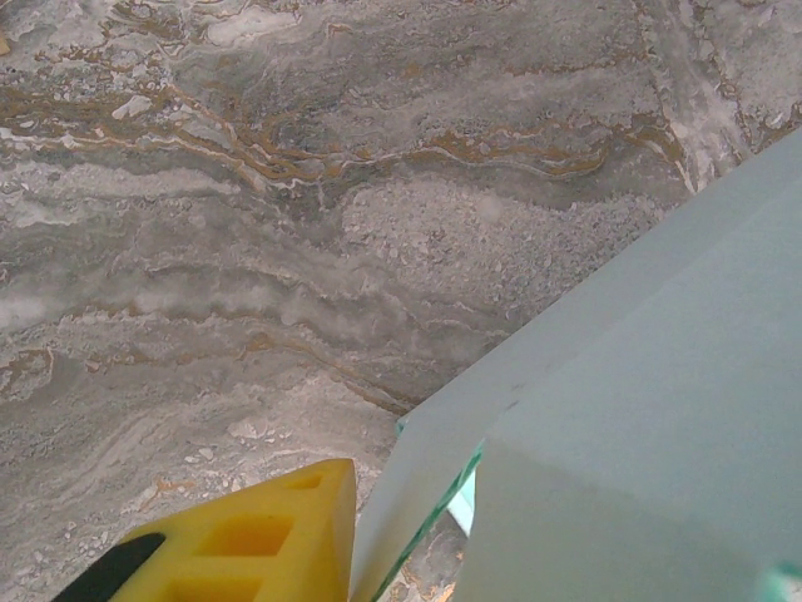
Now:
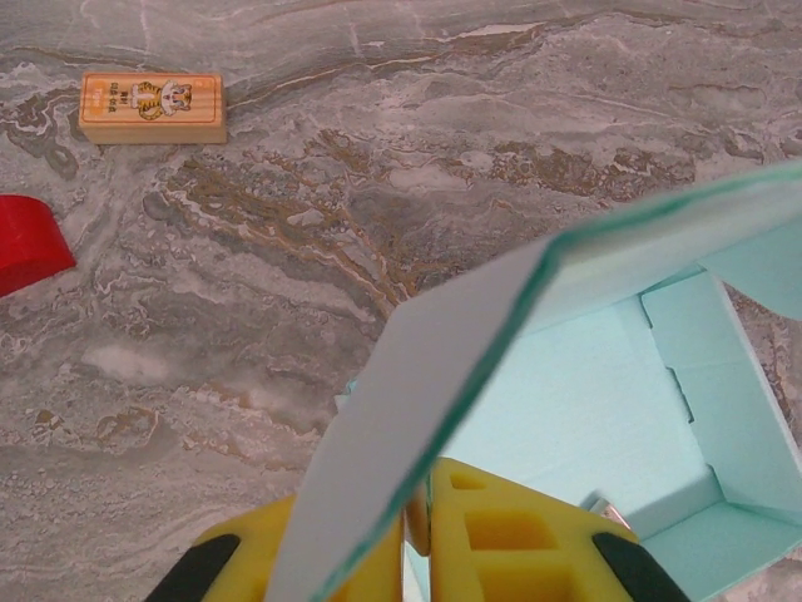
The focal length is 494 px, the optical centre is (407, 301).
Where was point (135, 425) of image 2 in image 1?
[32, 367]
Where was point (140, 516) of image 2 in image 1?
[71, 445]
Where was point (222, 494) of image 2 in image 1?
[144, 401]
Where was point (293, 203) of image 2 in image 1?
[113, 96]
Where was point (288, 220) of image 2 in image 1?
[114, 115]
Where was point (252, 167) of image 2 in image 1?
[52, 70]
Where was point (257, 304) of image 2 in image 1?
[112, 212]
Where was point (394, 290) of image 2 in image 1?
[250, 153]
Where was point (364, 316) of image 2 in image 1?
[227, 189]
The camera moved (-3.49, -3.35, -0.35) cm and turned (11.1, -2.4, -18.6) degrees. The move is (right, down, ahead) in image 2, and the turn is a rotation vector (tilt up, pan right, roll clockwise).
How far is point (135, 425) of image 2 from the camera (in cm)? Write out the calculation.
Same point in image 1: (32, 367)
Lens distortion: small
Without the rotation = (32, 367) rotated by (-11.1, 2.4, 18.6) degrees = (40, 341)
Parallax in x = 40 - 135 = -95 px
Pixels from centre = 40 - 407 = -367 px
Depth = (focal length * move right - pixels from centre * move ahead) / parallax = (494 * (-3.49) - (-367) * (-0.35)) / (-95) = (-1724.06 - 128.45) / (-95) = -1852.51 / (-95) = 19.5 cm
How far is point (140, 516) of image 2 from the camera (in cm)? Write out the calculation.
Same point in image 1: (71, 445)
Lens distortion: small
Without the rotation = (71, 445) rotated by (-11.1, 2.4, 18.6) degrees = (39, 429)
Parallax in x = 39 - 140 = -101 px
Pixels from centre = 39 - 407 = -368 px
Depth = (focal length * move right - pixels from centre * move ahead) / parallax = (494 * (-3.49) - (-368) * (-0.35)) / (-101) = (-1724.06 - 128.8) / (-101) = -1852.86 / (-101) = 18.3 cm
